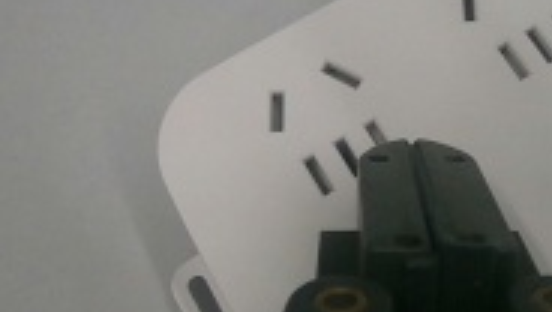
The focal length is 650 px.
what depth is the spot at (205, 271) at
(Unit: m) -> About 0.137 meters.
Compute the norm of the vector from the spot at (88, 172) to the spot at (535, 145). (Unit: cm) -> Roughly 9.8 centimeters.
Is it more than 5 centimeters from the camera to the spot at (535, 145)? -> yes
